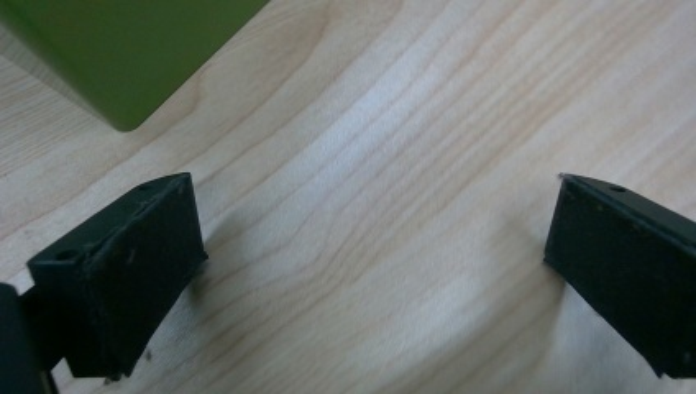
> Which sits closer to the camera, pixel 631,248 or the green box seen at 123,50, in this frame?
The nearer one is pixel 631,248.
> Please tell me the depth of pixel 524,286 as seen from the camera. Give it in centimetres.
Looks like 9.1 cm.
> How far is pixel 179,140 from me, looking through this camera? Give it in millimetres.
About 107 mm.
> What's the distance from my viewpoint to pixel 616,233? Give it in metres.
I'd estimate 0.067 m.
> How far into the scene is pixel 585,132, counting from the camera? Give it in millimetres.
Depth: 108 mm.
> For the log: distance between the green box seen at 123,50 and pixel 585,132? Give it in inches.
That's roughly 5.3 in.
